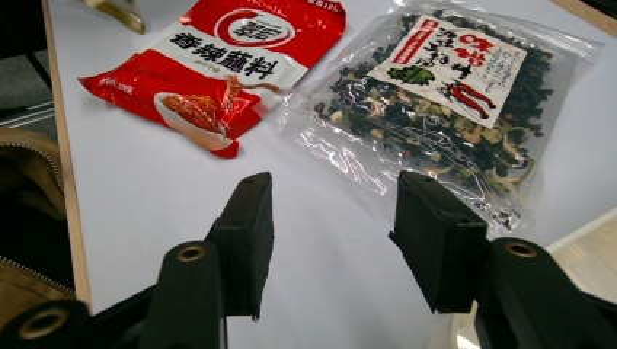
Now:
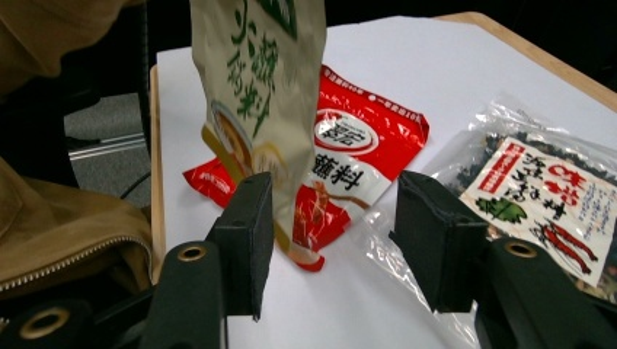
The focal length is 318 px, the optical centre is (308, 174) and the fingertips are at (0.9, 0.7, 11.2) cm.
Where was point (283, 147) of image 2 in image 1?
out of view
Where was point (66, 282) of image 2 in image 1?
out of view
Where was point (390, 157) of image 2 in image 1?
[307, 47]
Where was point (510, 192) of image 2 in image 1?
[420, 61]
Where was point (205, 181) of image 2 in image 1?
[107, 85]
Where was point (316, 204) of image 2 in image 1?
[226, 92]
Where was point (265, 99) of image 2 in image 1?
out of view
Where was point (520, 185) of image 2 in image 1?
[431, 54]
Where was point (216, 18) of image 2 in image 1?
out of view
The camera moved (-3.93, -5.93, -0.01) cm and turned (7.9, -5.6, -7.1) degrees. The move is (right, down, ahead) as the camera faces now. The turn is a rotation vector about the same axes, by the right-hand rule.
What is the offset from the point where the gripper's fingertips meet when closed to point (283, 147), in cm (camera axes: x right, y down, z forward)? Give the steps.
Match in image 1: out of view, so can't triangulate
Estimated depth ≈ 15.5 cm
Right of the camera = (x − centre x) × depth ÷ focal length = (283 − 308) × 15.5 ÷ 318 = -1.2 cm
Down from the camera = (y − centre y) × depth ÷ focal length = (147 − 174) × 15.5 ÷ 318 = -1.3 cm
From the fingertips = (right, down, depth) − fingertips = (-1.2, -1.3, 15.5) − (0.9, 0.7, 11.2) = (-2.1, -2.0, 4.3) cm
Would closing now pinch that exact spot? no
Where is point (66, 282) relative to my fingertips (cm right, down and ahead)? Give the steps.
Match in image 1: out of view, so can't triangulate
Estimated depth ≈ 22.9 cm
Right of the camera ≈ -17.6 cm
Down from the camera ≈ 7.9 cm
From the fingertips = (right, down, depth) − fingertips = (-17.6, 7.9, 22.9) − (0.9, 0.7, 11.2) = (-18.5, 7.2, 11.7) cm
Would closing now pinch that exact spot? no
